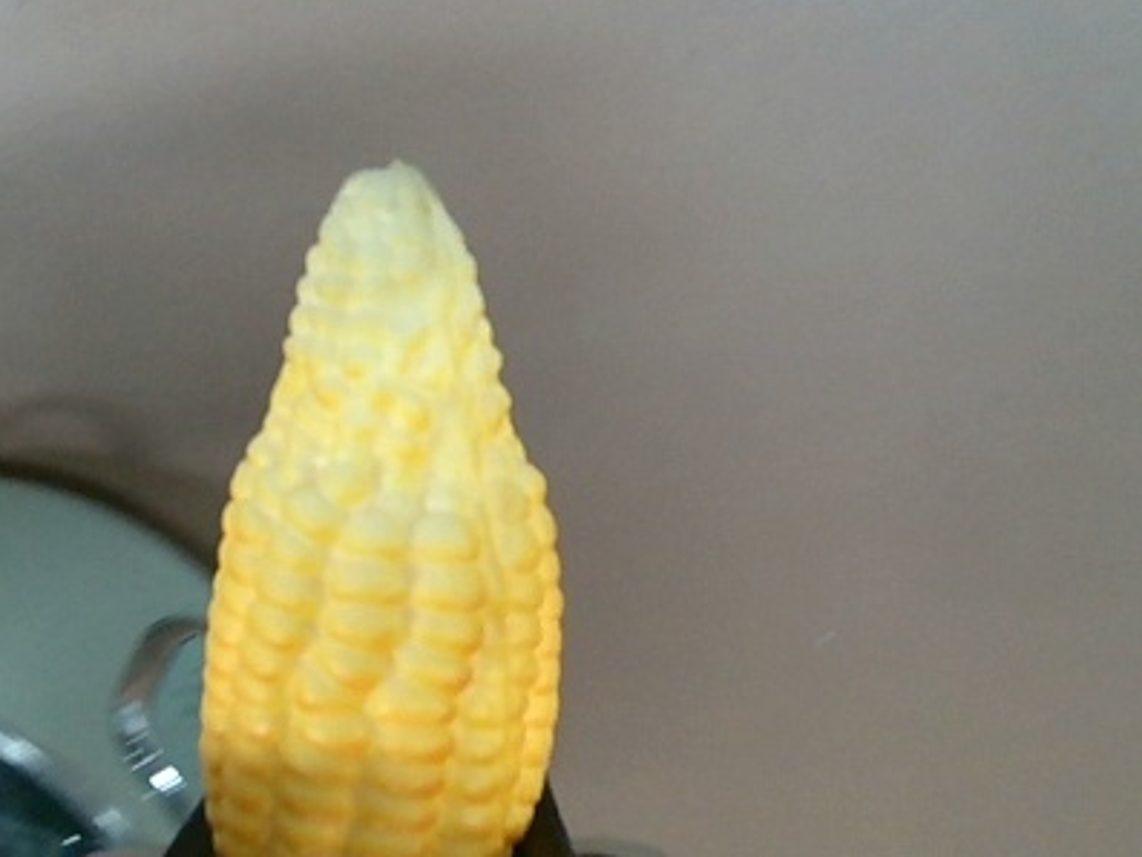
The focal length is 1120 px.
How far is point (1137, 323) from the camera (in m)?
0.366
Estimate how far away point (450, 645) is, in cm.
11.5
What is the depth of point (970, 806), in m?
0.439
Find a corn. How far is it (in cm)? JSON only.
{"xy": [386, 602], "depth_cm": 11.6}
